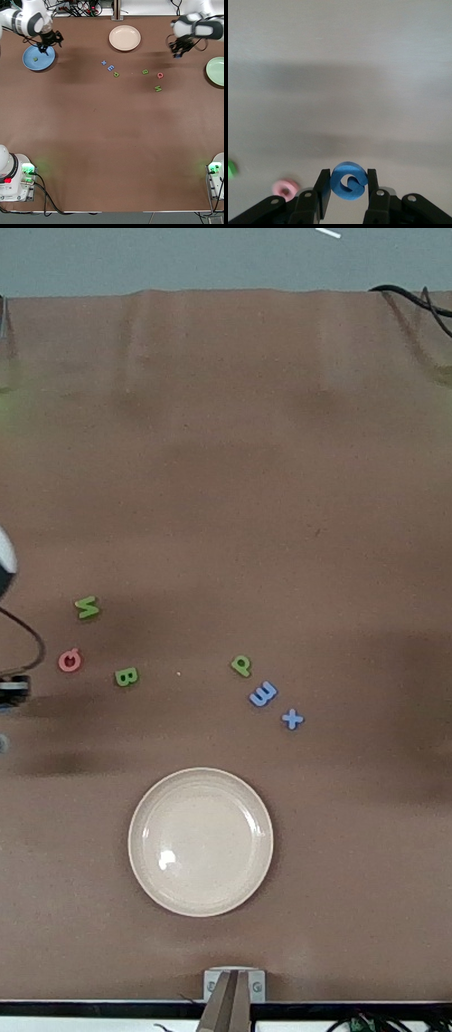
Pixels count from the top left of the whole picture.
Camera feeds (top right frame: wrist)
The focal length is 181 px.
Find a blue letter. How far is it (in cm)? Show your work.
Pixel: (348, 181)
Edge pixels: (342, 197), (355, 163)
Span in the image = √((355 − 342)² + (197 − 163)²) = 36 px
True span ≈ 3.1 cm
Distance from the camera = focal length × true span ÷ span in the image = 181 × 3.1 ÷ 36 = 15.6 cm
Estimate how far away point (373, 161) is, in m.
0.24
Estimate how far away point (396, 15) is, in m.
0.20
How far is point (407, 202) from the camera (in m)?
0.10
